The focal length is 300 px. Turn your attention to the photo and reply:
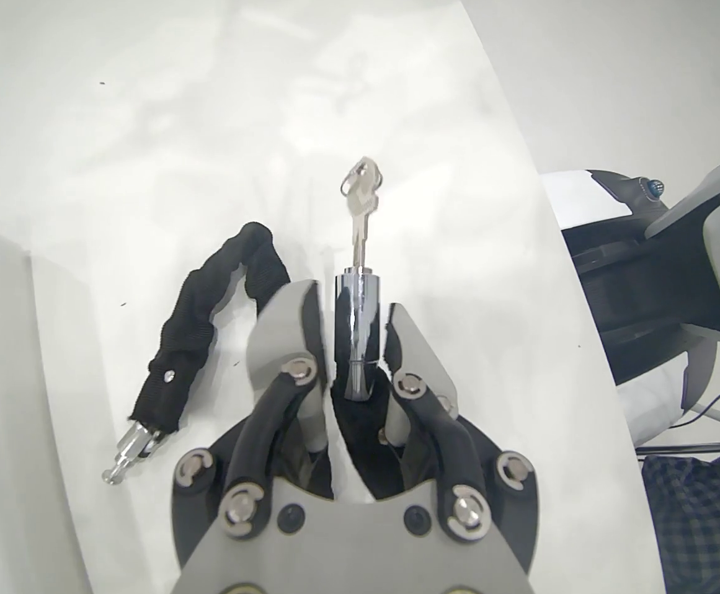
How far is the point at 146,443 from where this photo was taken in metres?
0.153

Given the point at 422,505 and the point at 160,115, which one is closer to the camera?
the point at 422,505

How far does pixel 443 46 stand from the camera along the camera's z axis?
11.29 inches

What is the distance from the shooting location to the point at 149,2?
23.6 centimetres

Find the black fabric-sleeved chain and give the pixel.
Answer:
(194, 336)

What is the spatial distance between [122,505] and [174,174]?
0.682 ft

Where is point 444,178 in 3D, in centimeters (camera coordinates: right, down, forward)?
(6.9, -9.7, 24.7)

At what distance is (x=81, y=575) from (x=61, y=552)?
1.7 cm

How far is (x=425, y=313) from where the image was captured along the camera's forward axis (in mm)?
213

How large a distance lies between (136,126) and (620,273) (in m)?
0.801

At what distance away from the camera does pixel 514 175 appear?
0.863 feet

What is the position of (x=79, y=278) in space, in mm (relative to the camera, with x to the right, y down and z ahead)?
(-174, -12, 174)

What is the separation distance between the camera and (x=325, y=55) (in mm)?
256

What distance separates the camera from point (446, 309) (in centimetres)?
21.7

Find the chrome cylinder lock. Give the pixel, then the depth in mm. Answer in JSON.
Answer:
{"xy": [355, 349], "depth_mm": 105}

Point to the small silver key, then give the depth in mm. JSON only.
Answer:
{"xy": [361, 208], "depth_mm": 120}

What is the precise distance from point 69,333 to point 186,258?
0.265ft

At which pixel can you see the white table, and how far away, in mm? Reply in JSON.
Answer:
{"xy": [161, 132], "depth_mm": 210}

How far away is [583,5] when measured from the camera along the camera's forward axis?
4.960 ft

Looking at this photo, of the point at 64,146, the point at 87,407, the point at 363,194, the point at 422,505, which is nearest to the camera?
the point at 422,505

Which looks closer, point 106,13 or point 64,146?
point 64,146
